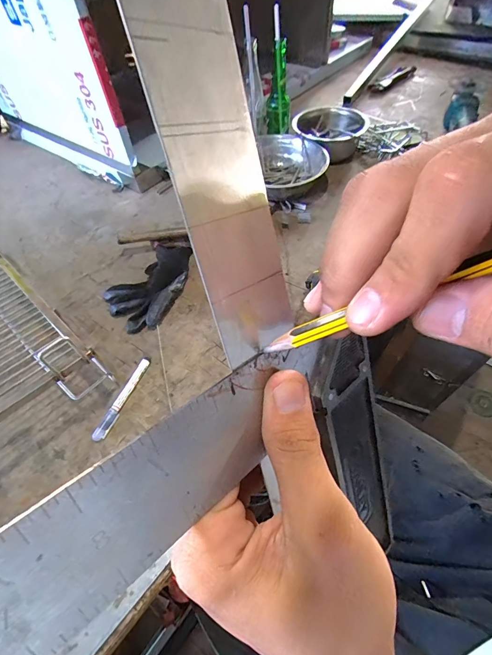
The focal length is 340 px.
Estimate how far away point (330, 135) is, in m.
0.815
